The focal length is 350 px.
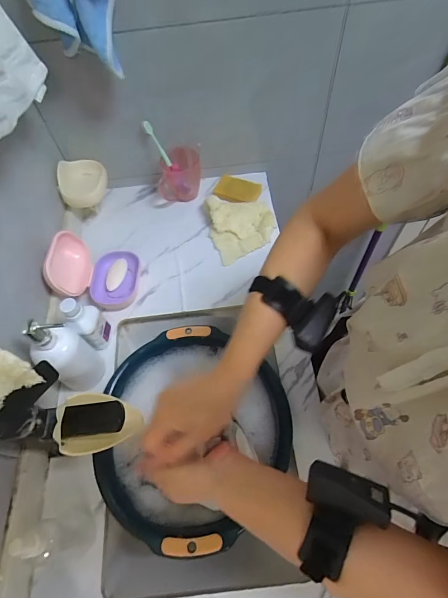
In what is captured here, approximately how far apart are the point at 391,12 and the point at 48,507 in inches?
39.32

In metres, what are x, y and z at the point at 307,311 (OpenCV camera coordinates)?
(0.096, 0.014, 0.398)

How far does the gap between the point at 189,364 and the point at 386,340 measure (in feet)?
1.40

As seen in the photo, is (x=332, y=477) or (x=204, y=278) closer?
(x=332, y=477)

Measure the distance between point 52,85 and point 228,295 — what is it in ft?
1.83

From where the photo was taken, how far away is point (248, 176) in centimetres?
88.9

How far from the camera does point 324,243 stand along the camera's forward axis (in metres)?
0.40

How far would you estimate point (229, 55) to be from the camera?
0.72 meters

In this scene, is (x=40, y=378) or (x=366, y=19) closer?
(x=40, y=378)

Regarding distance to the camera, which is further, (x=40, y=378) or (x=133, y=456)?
(x=133, y=456)

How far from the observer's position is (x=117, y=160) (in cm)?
92.3

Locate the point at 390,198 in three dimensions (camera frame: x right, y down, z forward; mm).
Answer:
(153, -92, 317)

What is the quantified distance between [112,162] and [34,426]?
2.328ft

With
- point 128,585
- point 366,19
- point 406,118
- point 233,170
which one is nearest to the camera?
point 406,118

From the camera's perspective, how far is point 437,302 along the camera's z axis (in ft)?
0.88

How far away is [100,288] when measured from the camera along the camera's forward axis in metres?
0.71

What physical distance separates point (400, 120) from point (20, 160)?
2.139ft

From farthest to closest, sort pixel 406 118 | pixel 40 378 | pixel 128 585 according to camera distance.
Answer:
pixel 128 585 → pixel 40 378 → pixel 406 118

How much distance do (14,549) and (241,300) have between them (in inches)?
19.70

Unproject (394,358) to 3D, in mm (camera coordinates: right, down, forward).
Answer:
(151, 53, 307)

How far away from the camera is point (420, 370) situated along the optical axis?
0.29 metres

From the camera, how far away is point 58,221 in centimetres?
77.7

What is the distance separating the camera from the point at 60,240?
683mm
